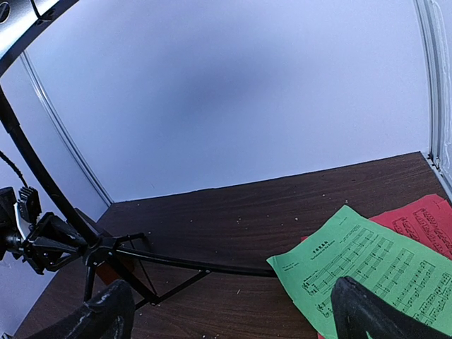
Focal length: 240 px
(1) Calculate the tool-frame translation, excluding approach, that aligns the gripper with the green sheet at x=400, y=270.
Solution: right: 257 millimetres and down: 164 millimetres
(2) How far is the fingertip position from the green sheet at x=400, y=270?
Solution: about 331 millimetres
